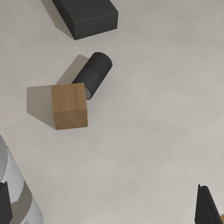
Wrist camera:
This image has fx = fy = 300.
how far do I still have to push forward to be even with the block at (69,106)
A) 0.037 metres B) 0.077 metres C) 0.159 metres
C
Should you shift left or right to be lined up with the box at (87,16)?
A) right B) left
B
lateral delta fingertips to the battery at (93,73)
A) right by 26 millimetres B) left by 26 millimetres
B
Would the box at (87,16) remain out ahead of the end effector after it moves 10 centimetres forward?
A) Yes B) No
A
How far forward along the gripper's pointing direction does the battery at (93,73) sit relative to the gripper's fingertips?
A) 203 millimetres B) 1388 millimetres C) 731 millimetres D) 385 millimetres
A
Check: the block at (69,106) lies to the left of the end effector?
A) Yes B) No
A
